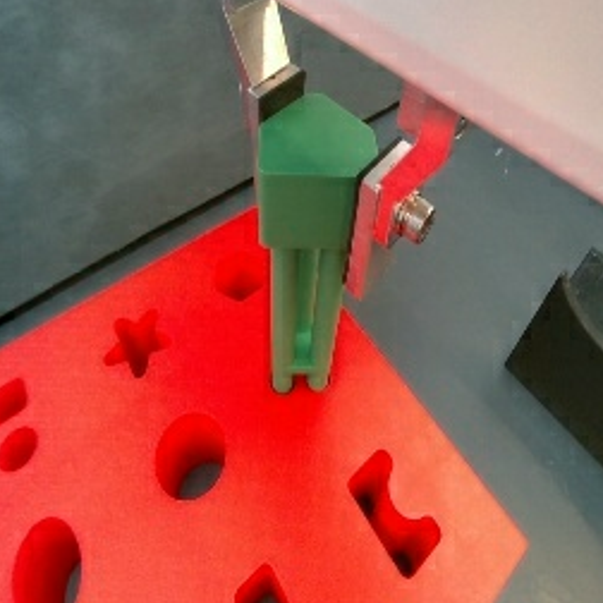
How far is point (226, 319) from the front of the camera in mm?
229

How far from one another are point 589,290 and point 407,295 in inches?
5.56

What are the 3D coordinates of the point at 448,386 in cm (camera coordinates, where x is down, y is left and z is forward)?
(4.5, -10.5, 26.8)

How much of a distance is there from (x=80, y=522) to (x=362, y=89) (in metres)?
0.452

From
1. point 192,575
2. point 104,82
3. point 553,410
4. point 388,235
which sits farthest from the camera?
point 104,82

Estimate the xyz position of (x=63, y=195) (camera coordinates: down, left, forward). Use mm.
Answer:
(-66, 197, 303)

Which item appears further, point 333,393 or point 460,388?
point 460,388

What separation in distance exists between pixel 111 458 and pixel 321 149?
151 mm

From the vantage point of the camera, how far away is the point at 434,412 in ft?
0.845

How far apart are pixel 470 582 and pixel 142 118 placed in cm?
35.0

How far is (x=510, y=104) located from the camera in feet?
0.214

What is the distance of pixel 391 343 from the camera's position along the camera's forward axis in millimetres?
285

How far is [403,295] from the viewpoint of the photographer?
12.23 inches

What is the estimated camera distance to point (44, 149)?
294 mm

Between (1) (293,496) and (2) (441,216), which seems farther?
(2) (441,216)

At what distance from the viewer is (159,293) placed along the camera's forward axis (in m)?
0.237

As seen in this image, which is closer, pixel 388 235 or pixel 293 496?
pixel 388 235

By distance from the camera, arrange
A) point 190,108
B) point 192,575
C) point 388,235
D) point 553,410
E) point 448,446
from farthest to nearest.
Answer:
point 190,108
point 553,410
point 448,446
point 192,575
point 388,235

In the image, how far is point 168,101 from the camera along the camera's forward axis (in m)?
0.344

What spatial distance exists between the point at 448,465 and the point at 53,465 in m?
0.196

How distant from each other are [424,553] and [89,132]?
13.28 inches

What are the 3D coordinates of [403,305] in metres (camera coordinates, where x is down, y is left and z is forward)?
(0.002, -0.082, 0.306)

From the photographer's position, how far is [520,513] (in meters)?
0.226
